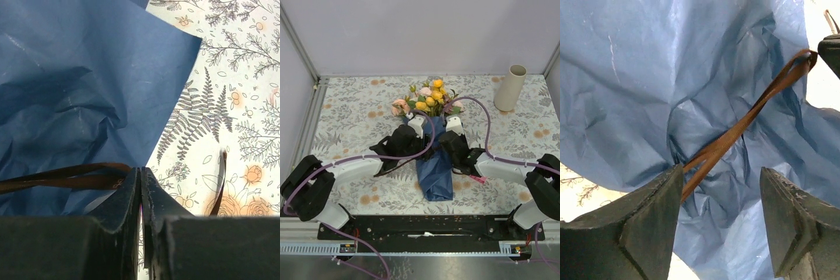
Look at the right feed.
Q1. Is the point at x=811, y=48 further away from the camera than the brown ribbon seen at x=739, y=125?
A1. yes

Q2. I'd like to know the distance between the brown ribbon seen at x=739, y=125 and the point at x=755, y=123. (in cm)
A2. approximately 1.7 centimeters

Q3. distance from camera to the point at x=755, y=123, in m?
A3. approximately 0.178 meters

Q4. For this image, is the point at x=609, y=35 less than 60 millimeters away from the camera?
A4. no

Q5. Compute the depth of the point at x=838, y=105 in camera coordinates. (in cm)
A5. approximately 27.0 centimeters

